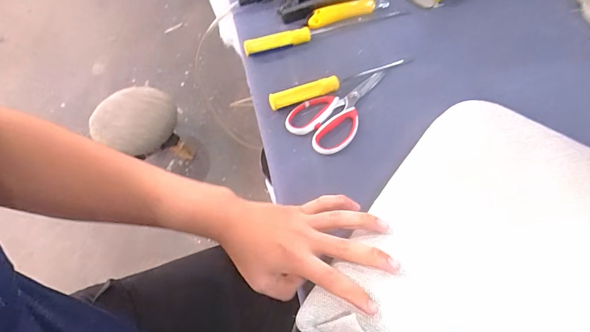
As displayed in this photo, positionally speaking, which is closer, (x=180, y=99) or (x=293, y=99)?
(x=293, y=99)

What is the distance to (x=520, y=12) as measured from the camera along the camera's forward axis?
66.5cm

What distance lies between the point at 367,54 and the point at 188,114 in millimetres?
1236

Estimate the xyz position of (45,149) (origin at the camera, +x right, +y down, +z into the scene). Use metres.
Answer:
(-0.251, -0.016, 0.370)

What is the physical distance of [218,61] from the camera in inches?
68.45

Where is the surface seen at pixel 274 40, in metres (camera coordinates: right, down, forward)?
(-0.035, -0.215, 0.633)

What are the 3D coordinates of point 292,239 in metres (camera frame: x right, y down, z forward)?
(-0.002, 0.079, 0.396)

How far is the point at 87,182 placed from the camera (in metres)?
0.384

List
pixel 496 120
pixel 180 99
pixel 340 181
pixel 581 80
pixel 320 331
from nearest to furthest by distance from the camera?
1. pixel 320 331
2. pixel 496 120
3. pixel 340 181
4. pixel 581 80
5. pixel 180 99

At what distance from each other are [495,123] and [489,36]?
0.868ft

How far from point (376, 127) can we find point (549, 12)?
0.406 m

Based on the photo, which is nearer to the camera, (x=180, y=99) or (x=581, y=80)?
(x=581, y=80)

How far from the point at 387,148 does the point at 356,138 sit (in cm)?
5.0

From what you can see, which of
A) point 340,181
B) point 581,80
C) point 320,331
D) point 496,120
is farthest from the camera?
point 581,80

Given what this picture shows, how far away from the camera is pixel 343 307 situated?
14.41 inches

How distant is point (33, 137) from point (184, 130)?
1223mm

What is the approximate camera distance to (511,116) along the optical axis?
1.566 feet

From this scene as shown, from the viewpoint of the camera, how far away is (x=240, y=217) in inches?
15.76

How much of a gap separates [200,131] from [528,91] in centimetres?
124.5

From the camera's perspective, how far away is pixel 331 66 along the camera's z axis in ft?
2.044

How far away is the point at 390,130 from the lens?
570 mm

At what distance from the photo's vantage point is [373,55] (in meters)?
0.635

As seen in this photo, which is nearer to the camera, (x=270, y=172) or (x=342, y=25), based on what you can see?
(x=270, y=172)
